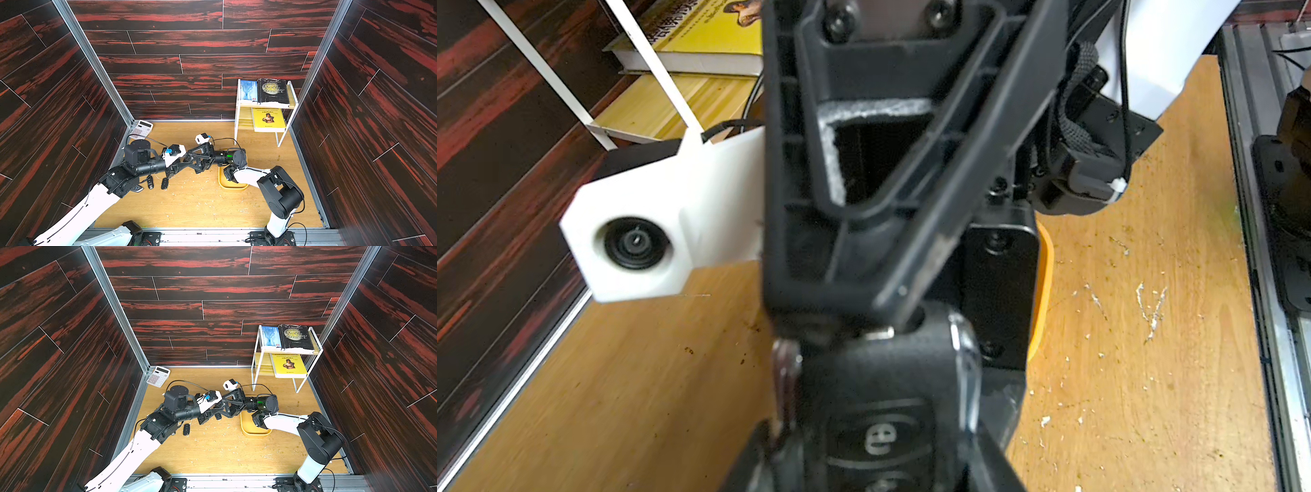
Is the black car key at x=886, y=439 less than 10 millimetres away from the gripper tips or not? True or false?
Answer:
false
